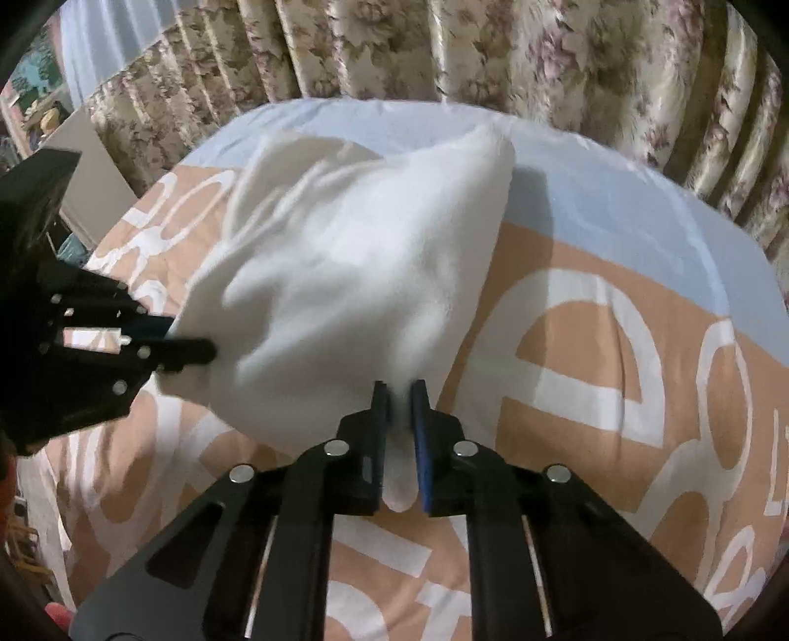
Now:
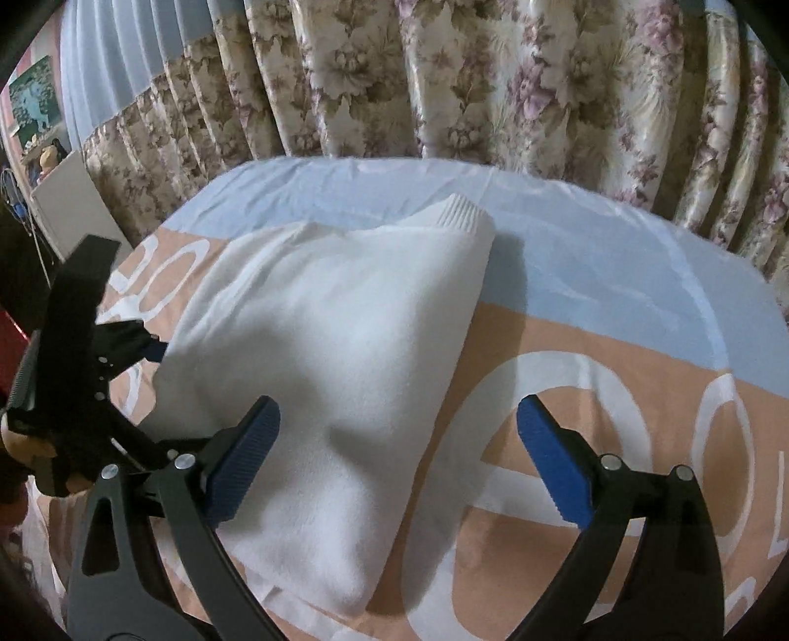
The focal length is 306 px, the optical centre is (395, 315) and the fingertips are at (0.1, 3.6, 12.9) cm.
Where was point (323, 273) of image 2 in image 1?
[356, 190]
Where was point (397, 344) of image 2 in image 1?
[435, 245]
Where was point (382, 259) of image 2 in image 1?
[415, 176]
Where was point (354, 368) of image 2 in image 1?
[393, 266]
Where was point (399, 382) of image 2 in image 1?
[439, 276]
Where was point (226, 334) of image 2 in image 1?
[263, 244]
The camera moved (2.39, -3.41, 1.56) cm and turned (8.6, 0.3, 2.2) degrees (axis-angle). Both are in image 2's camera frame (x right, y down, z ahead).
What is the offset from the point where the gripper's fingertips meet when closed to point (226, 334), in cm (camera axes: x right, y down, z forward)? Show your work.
Match in image 1: (263, 244)
Lens distortion: too large to triangulate
Estimated depth ≈ 17.8 cm
Right of the camera ≈ -11.1 cm
Down from the camera ≈ 1.2 cm
Offset = (right, down, depth) - fingertips = (-11.1, 1.2, 17.8) - (0.1, 3.6, 12.9) = (-11.2, -2.4, 4.9) cm
Between the fingers? no
